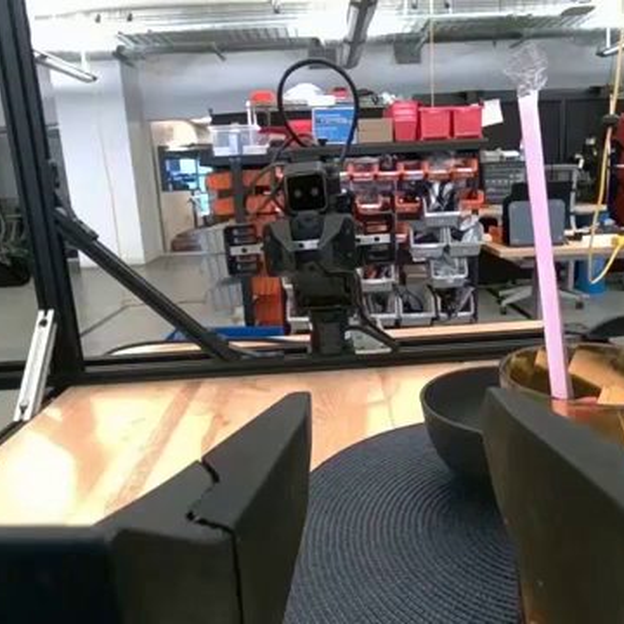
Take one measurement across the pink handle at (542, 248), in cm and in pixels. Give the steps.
Real size ≈ 12.9 cm
Edge pixels: (525, 94), (559, 398)
Size in pixels = √((559 − 525)² + (398 − 94)²) = 306 px
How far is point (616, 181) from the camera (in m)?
4.55
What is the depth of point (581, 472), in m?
0.07
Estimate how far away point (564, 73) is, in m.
5.06
